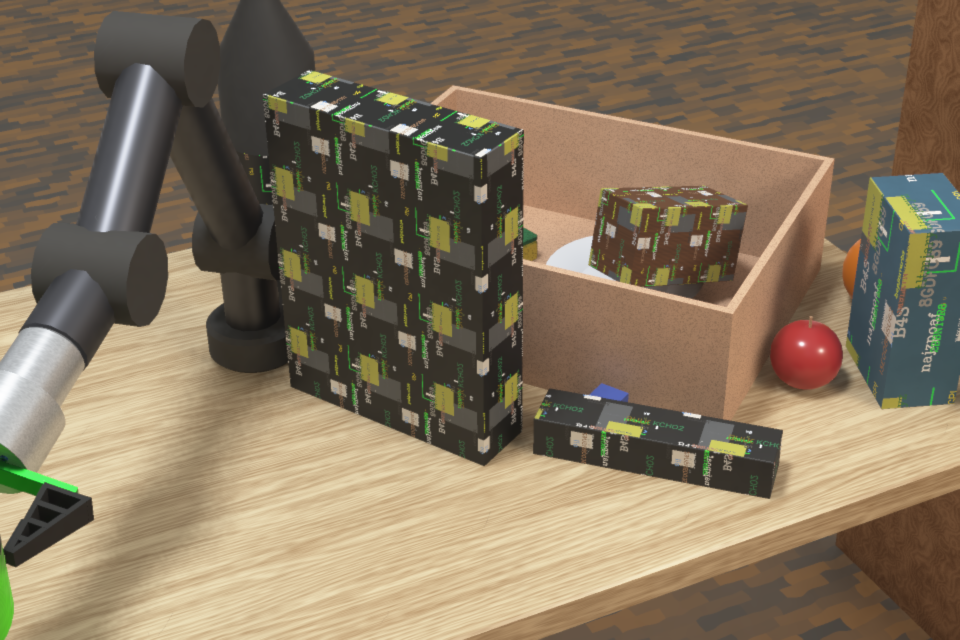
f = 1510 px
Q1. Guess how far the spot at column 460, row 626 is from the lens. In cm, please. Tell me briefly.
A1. Roughly 106.1 cm from the viewpoint.

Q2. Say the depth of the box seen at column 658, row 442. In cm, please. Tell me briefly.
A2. Depth: 118.0 cm.

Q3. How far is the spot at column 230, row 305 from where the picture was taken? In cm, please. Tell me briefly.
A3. I'd estimate 131.4 cm.

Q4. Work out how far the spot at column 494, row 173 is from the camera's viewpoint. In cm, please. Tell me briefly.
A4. The depth is 108.7 cm.

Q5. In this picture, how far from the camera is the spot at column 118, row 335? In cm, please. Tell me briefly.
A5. Roughly 138.3 cm from the viewpoint.

